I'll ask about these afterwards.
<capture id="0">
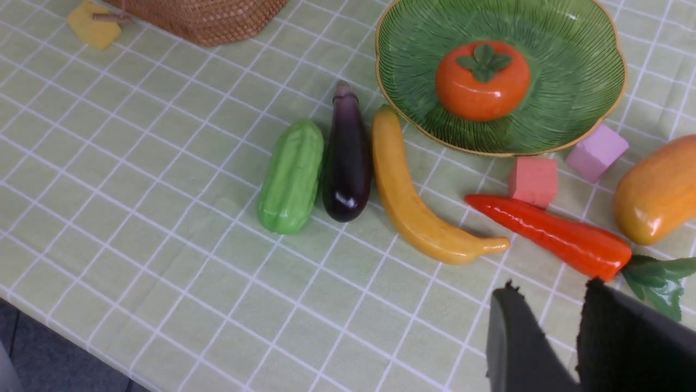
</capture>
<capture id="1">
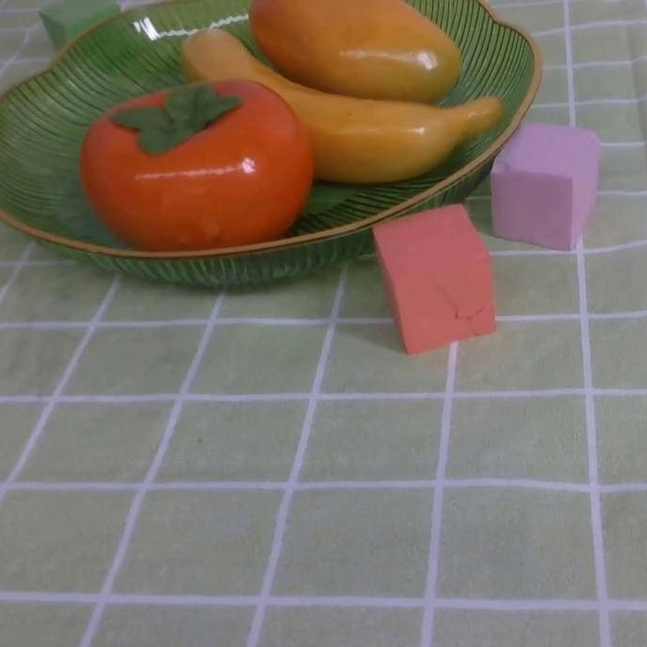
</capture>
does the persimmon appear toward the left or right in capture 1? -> Left
